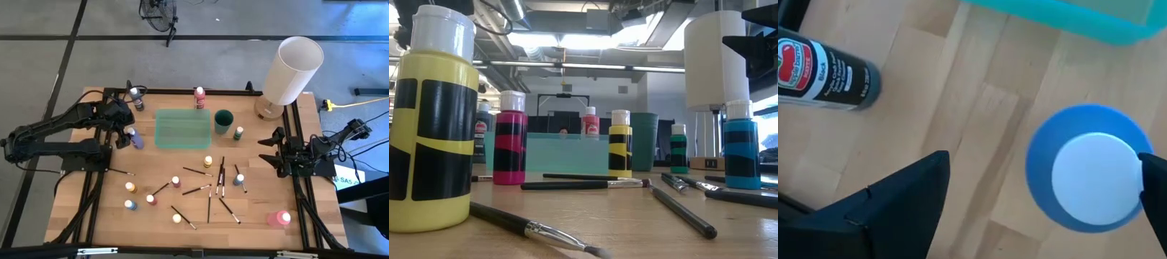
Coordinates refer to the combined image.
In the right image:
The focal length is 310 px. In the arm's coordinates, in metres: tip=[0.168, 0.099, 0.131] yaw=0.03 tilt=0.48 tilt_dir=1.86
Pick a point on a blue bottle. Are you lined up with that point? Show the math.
Blue bottle: at (1090, 168)
Going straight down, the gripper lands at: (1041, 165)
Gap right in the picture ≈ 0.015 m
Gap up in the picture ≈ 0.001 m
Picture right, in the arm's axes = (cos(yaw), sin(yaw)) = (cos(0.03), sin(0.03)) = (1.000, 0.030)
Picture up, in the arm's axes = (-sin(yaw), cos(yaw)) = (-0.030, 1.000)
Move = gap right · picture right + gap up · picture up = 0.015 · (1.000, 0.030) + 0.001 · (-0.030, 1.000) = (0.015, 0.001) m
Target = tip + move = (0.168, 0.099) + (0.015, 0.001) = (0.183, 0.100) m
Distance to move = √(0.015² + 0.001²) = 0.015 m
Lined up (within 0.02 m)? 0.015 < 0.02, so yes
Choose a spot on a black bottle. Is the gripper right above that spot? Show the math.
Black bottle: at (806, 76)
Going straight down, the gripper lands at: (1041, 165)
Gap right in the picture ≈ -0.153 m
Gap up in the picture ≈ 0.054 m
Picture right, in the arm's axes = (cos(yaw), sin(yaw)) = (cos(0.03), sin(0.03)) = (1.000, 0.030)
Picture up, in the arm's axes = (-sin(yaw), cos(yaw)) = (-0.030, 1.000)
Move = gap right · picture right + gap up · picture up = -0.153 · (1.000, 0.030) + 0.054 · (-0.030, 1.000) = (-0.155, 0.049) m
Target = tip + move = (0.168, 0.099) + (-0.155, 0.049) = (0.013, 0.148) m
Distance to move = √((-0.155)² + 0.049²) = 0.163 m
Lined up (within 0.02 m)? 0.163 ≥ 0.02, so no
